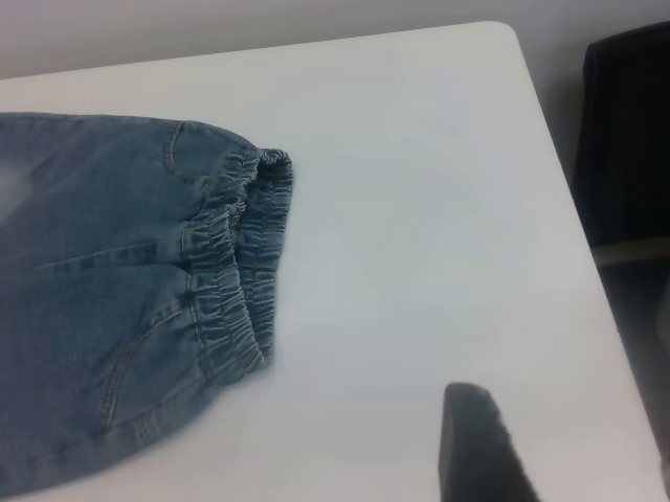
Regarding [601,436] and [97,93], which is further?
[97,93]

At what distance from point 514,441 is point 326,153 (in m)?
0.498

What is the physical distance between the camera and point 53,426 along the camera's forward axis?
18.00 inches

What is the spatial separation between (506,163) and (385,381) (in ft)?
0.736

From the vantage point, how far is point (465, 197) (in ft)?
1.755

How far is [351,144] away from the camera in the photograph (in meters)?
0.583

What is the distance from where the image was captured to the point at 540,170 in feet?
1.774

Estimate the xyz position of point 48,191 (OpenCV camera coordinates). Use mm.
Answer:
(-257, -59, 588)

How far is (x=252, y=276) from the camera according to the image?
1.669 feet

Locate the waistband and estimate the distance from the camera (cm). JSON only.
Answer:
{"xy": [236, 272], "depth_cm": 50.9}

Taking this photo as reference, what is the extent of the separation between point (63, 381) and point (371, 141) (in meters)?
0.325

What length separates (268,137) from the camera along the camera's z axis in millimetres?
601

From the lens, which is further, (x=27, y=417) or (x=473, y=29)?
(x=473, y=29)

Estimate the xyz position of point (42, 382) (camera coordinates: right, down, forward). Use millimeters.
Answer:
(-213, 94, 476)

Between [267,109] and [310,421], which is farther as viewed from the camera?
[267,109]

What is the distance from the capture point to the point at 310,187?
1.840ft

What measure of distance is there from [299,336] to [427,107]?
25.8cm

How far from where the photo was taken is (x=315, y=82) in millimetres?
635
